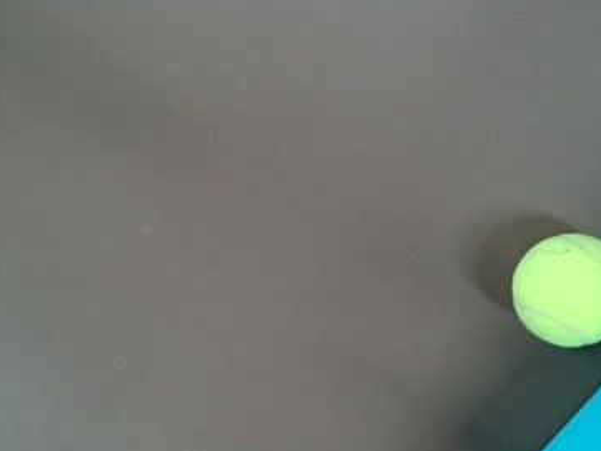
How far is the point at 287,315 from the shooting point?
1.503ft

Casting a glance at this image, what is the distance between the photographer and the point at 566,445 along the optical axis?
1.362 feet

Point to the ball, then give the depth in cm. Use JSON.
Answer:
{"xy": [575, 292], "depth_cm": 36.7}

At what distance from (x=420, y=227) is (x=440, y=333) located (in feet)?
0.25

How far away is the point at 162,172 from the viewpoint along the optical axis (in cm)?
44.8

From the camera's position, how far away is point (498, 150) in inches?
15.85

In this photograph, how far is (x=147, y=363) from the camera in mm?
491

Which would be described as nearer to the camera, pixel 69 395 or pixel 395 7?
pixel 395 7

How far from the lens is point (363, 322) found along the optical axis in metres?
0.45

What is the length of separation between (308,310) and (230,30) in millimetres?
195

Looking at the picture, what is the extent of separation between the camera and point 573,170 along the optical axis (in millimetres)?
397

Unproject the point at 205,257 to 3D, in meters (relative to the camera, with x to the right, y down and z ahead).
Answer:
(-0.068, 0.023, 0.459)

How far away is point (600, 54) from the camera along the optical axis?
37.8 cm

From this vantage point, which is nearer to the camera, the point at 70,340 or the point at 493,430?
the point at 493,430

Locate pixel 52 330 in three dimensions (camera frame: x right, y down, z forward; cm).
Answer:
(-19.5, 8.3, 49.9)

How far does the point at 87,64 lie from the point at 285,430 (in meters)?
0.30

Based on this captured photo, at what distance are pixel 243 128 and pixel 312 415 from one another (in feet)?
0.71

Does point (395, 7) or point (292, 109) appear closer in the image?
point (395, 7)
